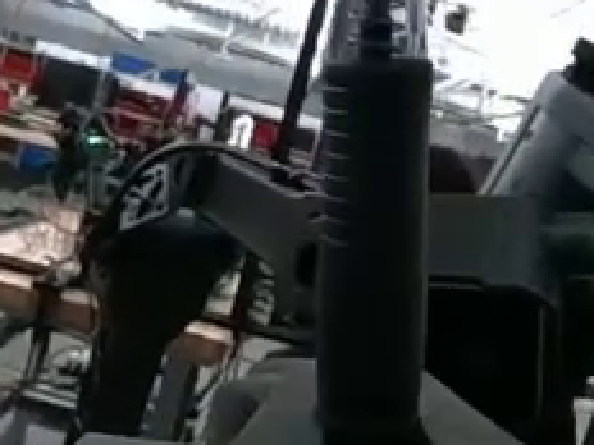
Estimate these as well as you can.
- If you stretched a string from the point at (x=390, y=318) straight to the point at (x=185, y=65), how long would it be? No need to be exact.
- 197 inches.
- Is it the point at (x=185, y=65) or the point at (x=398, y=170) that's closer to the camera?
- The point at (x=398, y=170).
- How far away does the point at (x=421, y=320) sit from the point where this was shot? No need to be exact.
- 3 inches.
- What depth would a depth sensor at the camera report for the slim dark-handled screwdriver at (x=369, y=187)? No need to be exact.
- 3 inches.
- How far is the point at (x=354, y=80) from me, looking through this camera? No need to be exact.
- 3 inches.
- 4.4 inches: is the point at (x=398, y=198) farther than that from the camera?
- No.
